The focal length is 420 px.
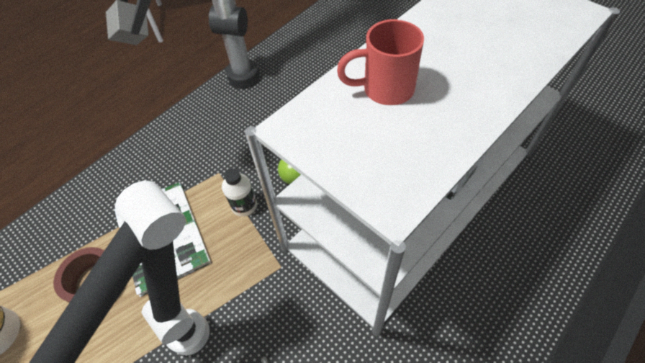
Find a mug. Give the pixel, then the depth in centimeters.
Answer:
(385, 69), 48.1 centimeters

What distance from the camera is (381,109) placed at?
0.53 metres

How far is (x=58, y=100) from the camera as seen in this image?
2.27 metres

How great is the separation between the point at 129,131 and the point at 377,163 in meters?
1.96

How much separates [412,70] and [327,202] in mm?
250

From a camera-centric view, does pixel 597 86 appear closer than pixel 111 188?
No

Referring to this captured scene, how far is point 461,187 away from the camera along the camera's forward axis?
2.099 ft

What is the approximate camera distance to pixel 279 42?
1.14 metres

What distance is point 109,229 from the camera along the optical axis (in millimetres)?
846

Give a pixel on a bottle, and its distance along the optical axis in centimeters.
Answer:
(239, 193), 78.0 centimeters

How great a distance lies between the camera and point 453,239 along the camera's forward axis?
2.584 ft

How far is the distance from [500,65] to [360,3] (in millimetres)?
769

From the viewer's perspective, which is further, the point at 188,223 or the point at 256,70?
the point at 256,70

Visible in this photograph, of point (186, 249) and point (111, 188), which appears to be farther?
point (111, 188)

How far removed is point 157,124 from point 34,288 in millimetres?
425

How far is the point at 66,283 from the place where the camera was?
0.75 metres

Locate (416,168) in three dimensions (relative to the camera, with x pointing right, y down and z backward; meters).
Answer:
(0.107, -0.015, -0.473)

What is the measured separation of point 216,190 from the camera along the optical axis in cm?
88.5

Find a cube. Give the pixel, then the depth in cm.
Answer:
[124, 23], 57.8 cm

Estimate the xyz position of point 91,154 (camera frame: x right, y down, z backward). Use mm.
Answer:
(-1138, -133, -2046)
